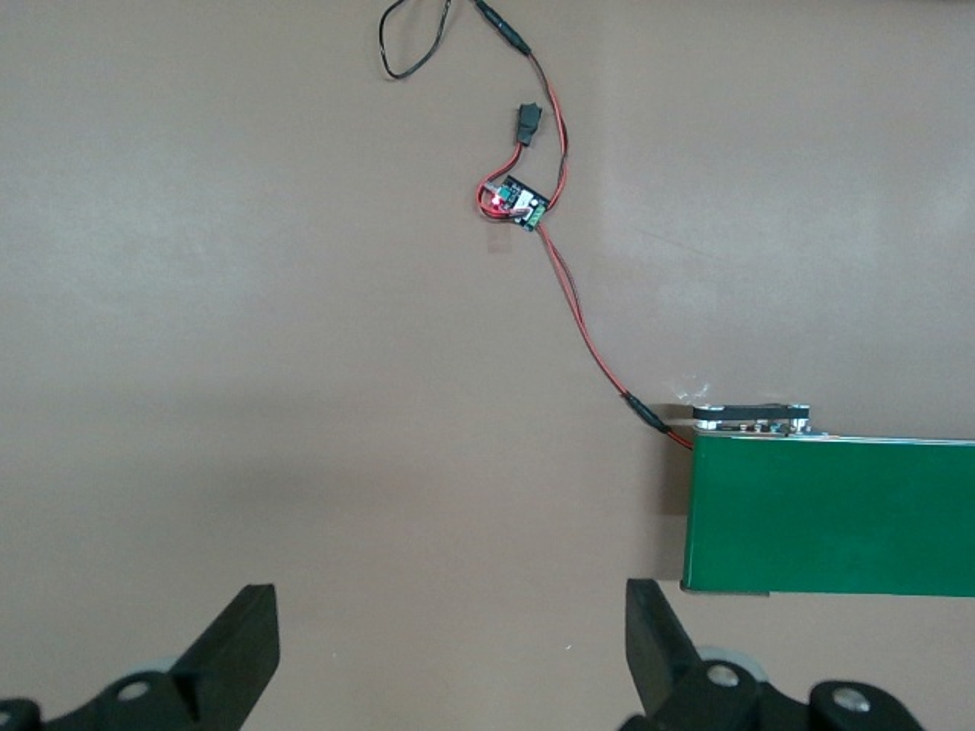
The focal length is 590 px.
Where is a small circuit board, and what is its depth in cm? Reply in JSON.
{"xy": [515, 198], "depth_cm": 57.2}
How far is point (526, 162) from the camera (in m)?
0.579
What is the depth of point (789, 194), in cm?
58.7
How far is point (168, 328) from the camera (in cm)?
58.9
